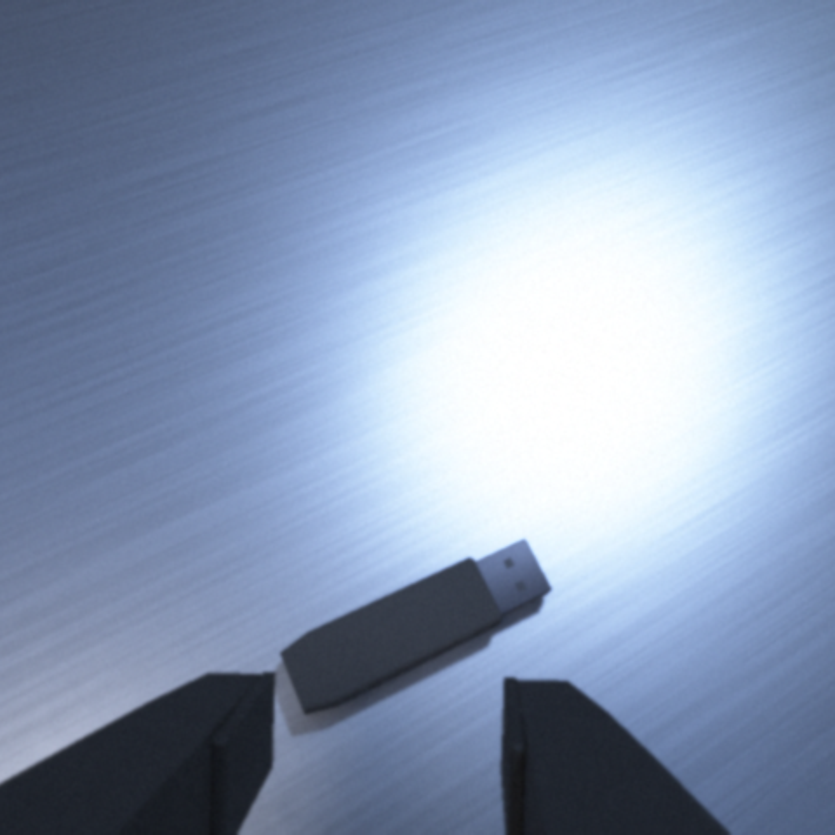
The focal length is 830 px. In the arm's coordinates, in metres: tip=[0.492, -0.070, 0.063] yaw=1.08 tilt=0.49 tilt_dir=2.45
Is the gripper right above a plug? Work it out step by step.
Plug: pixel (411, 627)
Going straight down, the gripper lands at: (381, 744)
Offset right in the image ≈ 0.004 m
Offset up in the image ≈ 0.020 m
Image right, in the arm's axes = (cos(yaw), sin(yaw)) = (cos(1.08), sin(1.08)) = (0.471, 0.882)
Image up, in the arm's axes = (-sin(yaw), cos(yaw)) = (-0.882, 0.471)
Move = offset right × image right + offset up × image up = 0.004 × (0.471, 0.882) + 0.020 × (-0.882, 0.471) = (-0.016, 0.013) m
Target = tip + move = (0.492, -0.070) + (-0.016, 0.013) = (0.476, -0.057) m
Length of the move = √((-0.016)² + 0.013²) = 0.021 m
Lined up (within 0.02 m)? 0.021 ≥ 0.02, so no
